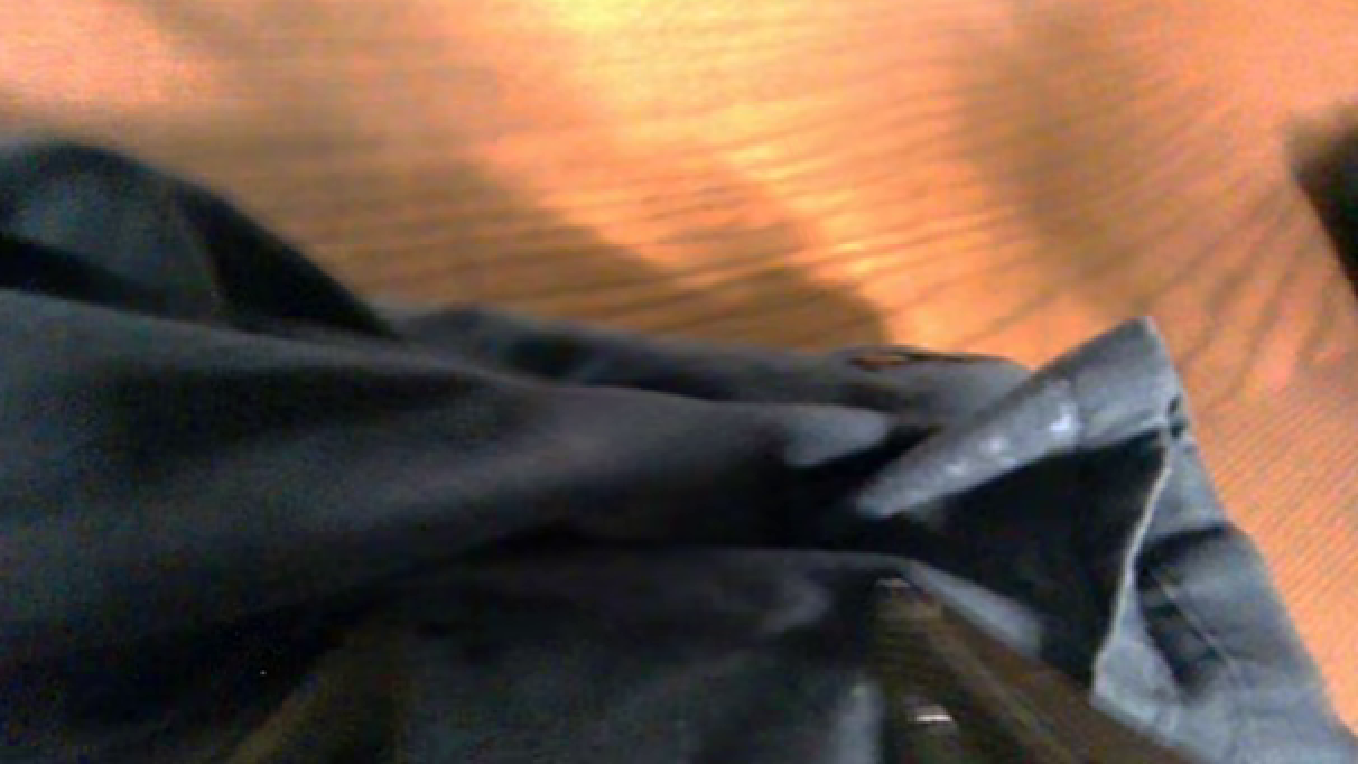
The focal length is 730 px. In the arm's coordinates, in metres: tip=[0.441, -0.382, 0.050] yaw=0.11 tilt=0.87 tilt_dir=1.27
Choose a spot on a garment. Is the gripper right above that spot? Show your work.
Garment: at (503, 536)
Spot straight below the gripper: (562, 614)
Gap right in the picture ≈ -0.011 m
Gap up in the picture ≈ 0.012 m
Picture right, in the arm's axes = (cos(yaw), sin(yaw)) = (cos(0.11), sin(0.11)) = (0.994, 0.110)
Picture up, in the arm's axes = (-sin(yaw), cos(yaw)) = (-0.110, 0.994)
Move = gap right * picture right + gap up * picture up = -0.011 * (0.994, 0.110) + 0.012 * (-0.110, 0.994) = (-0.012, 0.011) m
Target = tip + move = (0.441, -0.382) + (-0.012, 0.011) = (0.429, -0.371) m
Length of the move = sqrt((-0.012)^2 + 0.011^2) = 0.016 m
Lined up (within 0.02 m)? 0.016 < 0.02, so yes
